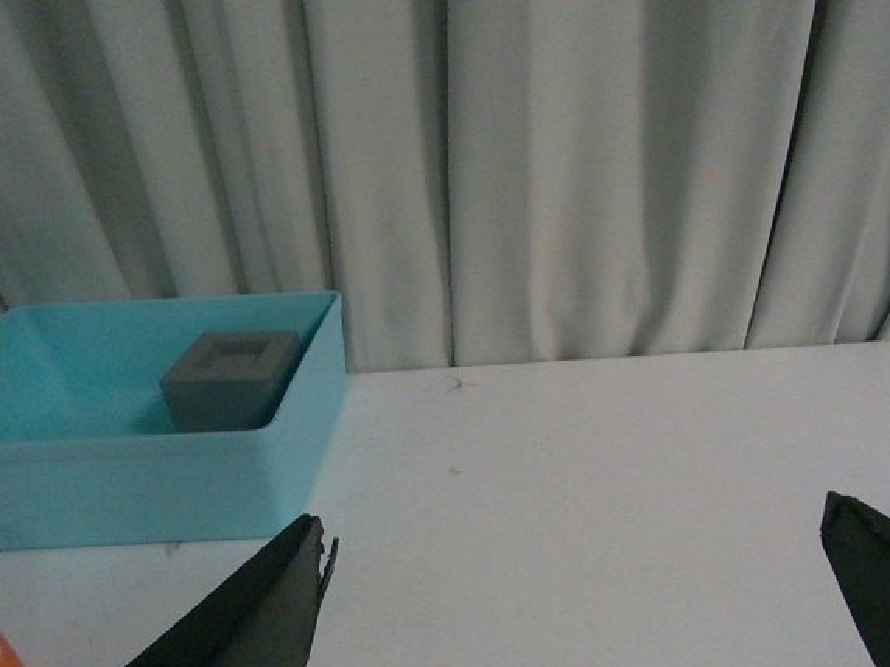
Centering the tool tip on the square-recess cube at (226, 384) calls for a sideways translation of 22.5 centimetres left.
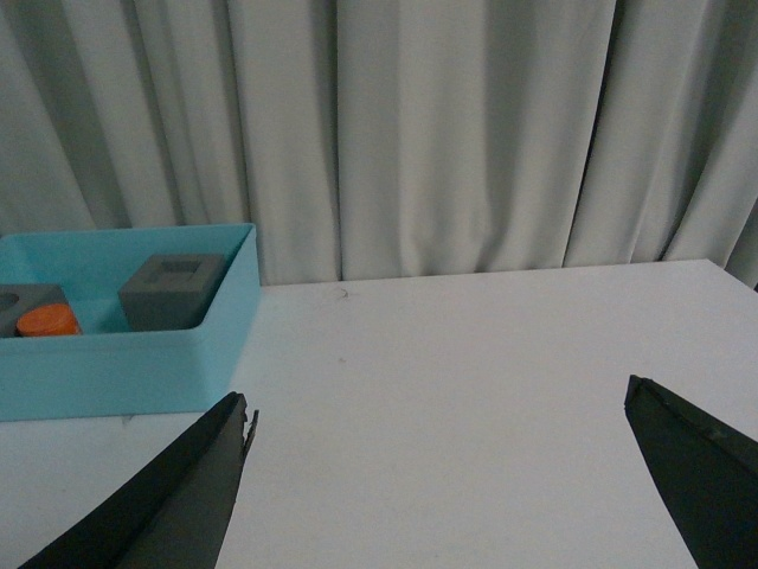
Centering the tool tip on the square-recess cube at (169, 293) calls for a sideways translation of 22.6 centimetres left.
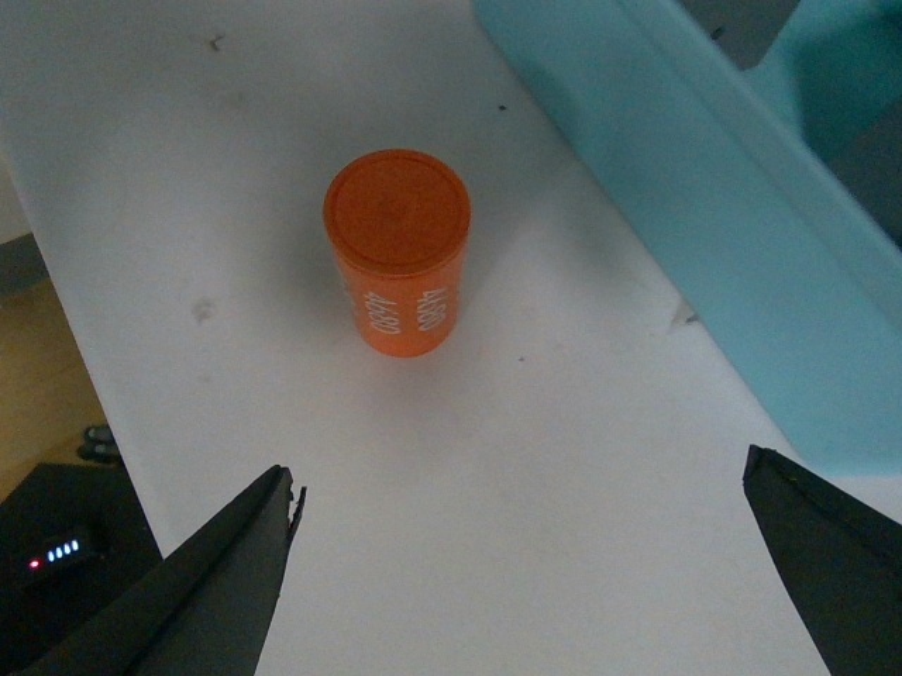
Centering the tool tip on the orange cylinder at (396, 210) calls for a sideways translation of 2.5 centimetres left.
